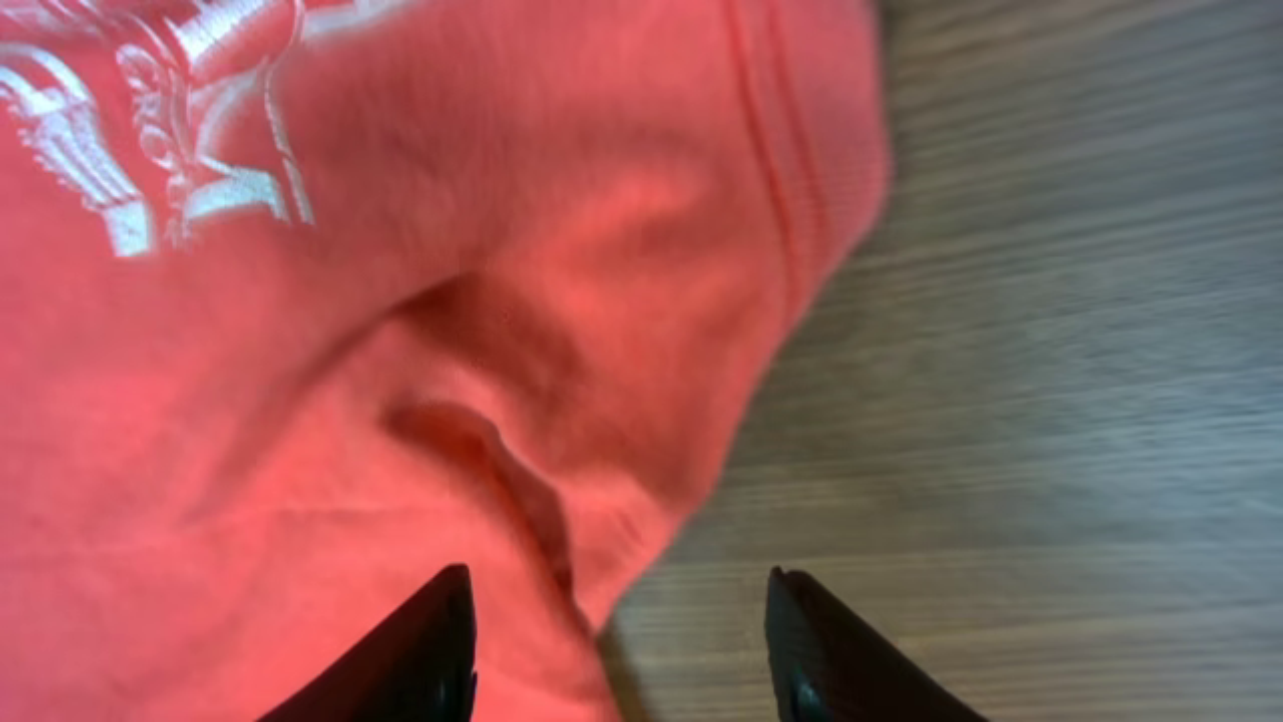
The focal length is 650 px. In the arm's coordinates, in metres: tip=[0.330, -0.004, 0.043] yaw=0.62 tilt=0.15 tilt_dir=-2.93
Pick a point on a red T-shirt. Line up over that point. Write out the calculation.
Red T-shirt: at (425, 239)
Going straight down, the gripper lands at: (668, 433)
Error right in the image: about -0.052 m
Error up in the image: about 0.041 m
Image right, in the arm's axes = (cos(yaw), sin(yaw)) = (cos(0.62), sin(0.62)) = (0.814, 0.581)
Image up, in the arm's axes = (-sin(yaw), cos(yaw)) = (-0.581, 0.814)
Move = error right * image right + error up * image up = -0.052 * (0.814, 0.581) + 0.041 * (-0.581, 0.814) = (-0.066, 0.003) m
New position = tip + move = (0.330, -0.004) + (-0.066, 0.003) = (0.264, -0.001) m
Length of the move = sqrt((-0.066)^2 + 0.003^2) = 0.066 m
Lined up before the move (within 0.02 m)? 0.066 >= 0.02, so no
